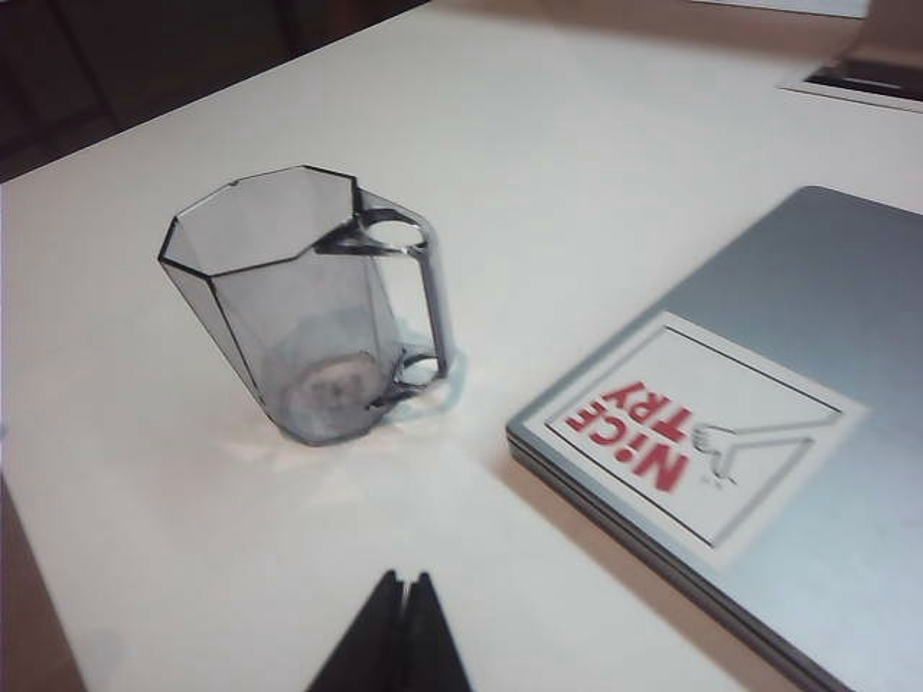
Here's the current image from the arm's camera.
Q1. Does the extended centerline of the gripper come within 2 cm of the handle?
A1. no

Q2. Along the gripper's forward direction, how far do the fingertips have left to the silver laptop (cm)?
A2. 12.8

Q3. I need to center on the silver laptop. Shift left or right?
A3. right

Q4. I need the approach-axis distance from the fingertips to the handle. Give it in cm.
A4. 16.0

